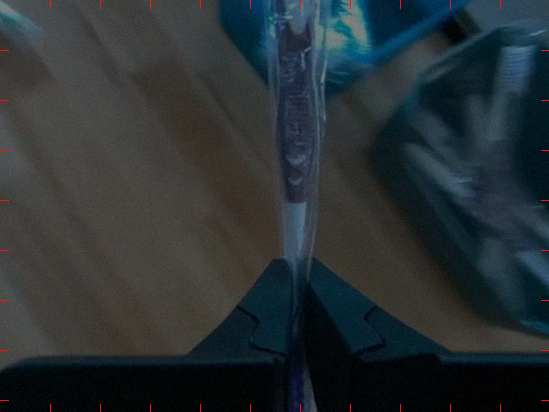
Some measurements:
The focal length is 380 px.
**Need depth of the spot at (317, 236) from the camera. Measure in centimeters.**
27.3 cm.

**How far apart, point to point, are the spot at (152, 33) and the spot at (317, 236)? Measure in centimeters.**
19.3 cm.

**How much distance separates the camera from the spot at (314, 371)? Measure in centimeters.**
8.3 cm.

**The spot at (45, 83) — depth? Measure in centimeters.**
25.0 cm.

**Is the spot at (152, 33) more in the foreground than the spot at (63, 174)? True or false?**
False.

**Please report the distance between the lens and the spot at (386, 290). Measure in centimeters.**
27.6 cm.

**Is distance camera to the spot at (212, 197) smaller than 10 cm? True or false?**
False.

